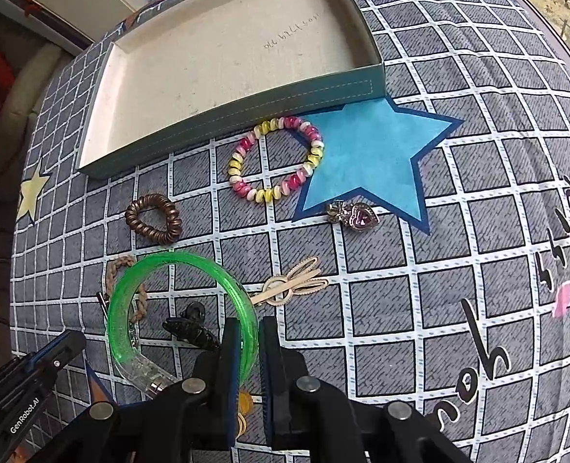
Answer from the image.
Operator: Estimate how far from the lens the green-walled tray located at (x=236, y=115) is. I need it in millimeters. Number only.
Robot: 204
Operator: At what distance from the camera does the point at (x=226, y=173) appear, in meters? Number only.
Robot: 0.221
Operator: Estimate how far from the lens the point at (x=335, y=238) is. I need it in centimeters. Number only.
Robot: 18.6
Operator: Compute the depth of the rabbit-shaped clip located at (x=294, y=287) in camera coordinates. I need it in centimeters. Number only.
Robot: 18.6
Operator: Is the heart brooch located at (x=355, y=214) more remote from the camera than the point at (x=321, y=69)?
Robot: no
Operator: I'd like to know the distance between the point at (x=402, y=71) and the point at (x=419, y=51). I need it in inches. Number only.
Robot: 1.2
